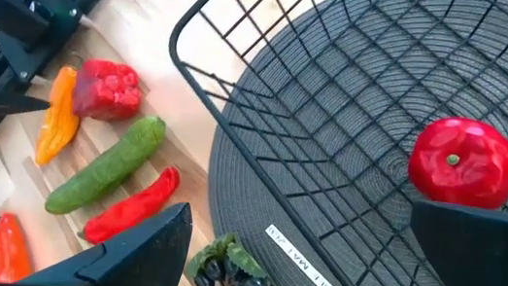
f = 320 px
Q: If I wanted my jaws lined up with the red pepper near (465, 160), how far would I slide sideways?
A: 11.3cm to the right
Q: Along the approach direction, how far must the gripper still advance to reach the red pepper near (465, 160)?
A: 9.4cm
